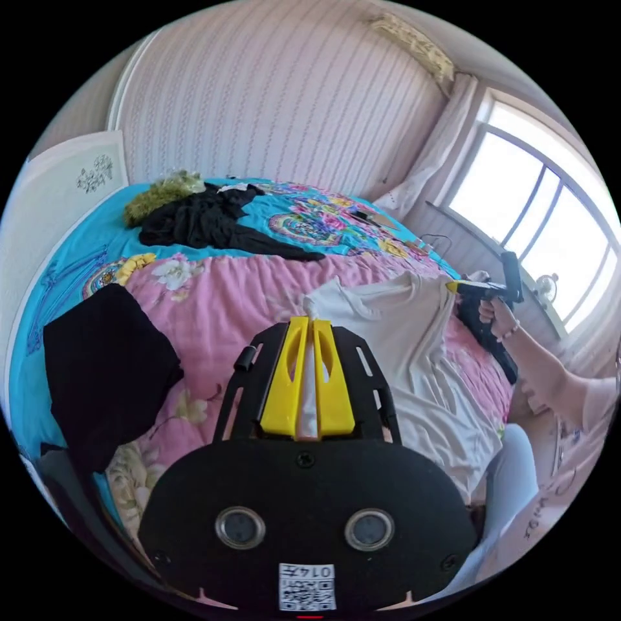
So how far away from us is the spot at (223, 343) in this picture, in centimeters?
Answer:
37.4 centimetres
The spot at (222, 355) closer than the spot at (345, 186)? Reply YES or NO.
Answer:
YES
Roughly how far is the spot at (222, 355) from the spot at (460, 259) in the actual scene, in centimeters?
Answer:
265.4 centimetres
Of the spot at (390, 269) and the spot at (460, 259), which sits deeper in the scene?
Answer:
The spot at (460, 259)
